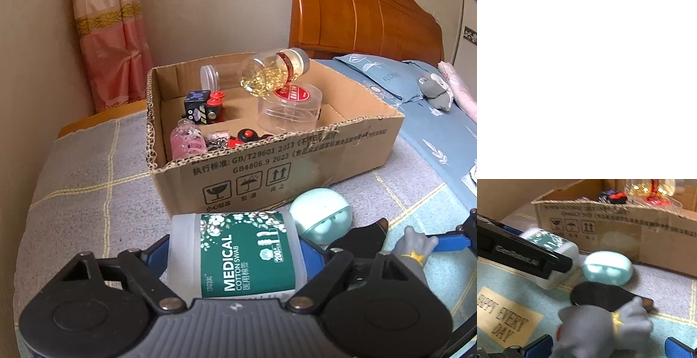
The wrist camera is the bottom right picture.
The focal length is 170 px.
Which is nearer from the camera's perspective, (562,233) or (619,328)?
(619,328)

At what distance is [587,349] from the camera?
0.350 ft

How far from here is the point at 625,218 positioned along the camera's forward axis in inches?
7.45

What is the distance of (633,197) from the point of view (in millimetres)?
262

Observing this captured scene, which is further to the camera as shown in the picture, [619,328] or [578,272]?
[578,272]

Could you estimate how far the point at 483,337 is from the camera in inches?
6.44

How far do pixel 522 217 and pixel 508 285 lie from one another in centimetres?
22.0

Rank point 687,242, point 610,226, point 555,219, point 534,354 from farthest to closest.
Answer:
point 555,219, point 610,226, point 687,242, point 534,354

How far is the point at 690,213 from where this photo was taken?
1.087 feet

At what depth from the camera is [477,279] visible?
242 mm

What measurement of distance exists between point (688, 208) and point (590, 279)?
31.8 centimetres

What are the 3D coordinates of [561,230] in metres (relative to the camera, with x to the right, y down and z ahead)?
(-0.037, -0.054, 0.240)

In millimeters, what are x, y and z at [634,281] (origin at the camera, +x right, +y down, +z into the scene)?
(57, 15, 205)

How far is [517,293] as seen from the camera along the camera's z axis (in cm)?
20.9

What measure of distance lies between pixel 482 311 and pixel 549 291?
0.315ft

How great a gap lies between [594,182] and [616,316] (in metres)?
0.352

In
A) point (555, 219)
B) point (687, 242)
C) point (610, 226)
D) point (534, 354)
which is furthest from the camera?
point (555, 219)

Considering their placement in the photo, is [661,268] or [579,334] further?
[661,268]

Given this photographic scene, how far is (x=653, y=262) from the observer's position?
0.686 feet

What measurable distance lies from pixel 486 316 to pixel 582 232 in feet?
0.542

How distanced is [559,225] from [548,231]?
2.5cm

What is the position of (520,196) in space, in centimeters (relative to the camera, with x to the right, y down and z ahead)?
(-22.6, -24.6, 51.5)

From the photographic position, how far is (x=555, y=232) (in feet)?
0.808
